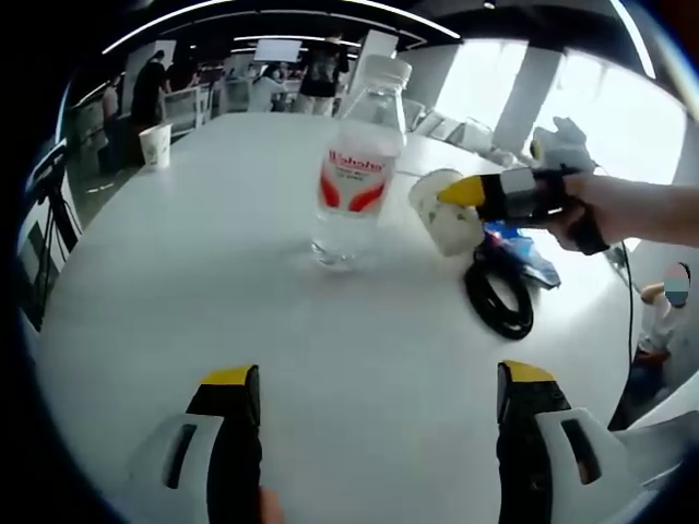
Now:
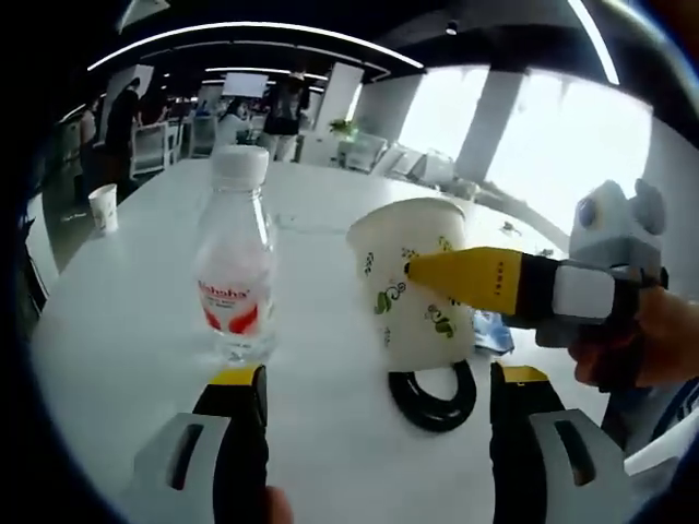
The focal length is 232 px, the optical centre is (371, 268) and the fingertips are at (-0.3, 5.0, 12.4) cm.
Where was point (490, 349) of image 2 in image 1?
[541, 281]
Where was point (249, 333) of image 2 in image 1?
[365, 214]
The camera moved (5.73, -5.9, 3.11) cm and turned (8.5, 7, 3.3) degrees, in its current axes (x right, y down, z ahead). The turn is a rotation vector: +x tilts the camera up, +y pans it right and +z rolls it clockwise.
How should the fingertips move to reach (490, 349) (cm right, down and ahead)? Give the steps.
Match in image 1: (541, 281)
Lens distortion: too large to triangulate
Depth by eye ≈ 26.3 cm
Right of the camera ≈ 15.7 cm
Down from the camera ≈ 10.7 cm
From the fingertips = (right, down, depth) - fingertips = (15.7, 10.7, 26.3) - (-0.3, 5.0, 12.4) = (16.0, 5.7, 13.9) cm
Would closing now pinch that exact spot? no
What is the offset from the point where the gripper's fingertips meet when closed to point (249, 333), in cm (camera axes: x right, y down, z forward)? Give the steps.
Match in image 1: (365, 214)
Lens distortion: too large to triangulate
Depth by eye ≈ 13.9 cm
Right of the camera ≈ -8.4 cm
Down from the camera ≈ 4.4 cm
From the fingertips = (right, down, depth) - fingertips = (-8.4, 4.4, 13.9) - (-0.3, 5.0, 12.4) = (-8.1, -0.6, 1.5) cm
Would closing now pinch that exact spot? no
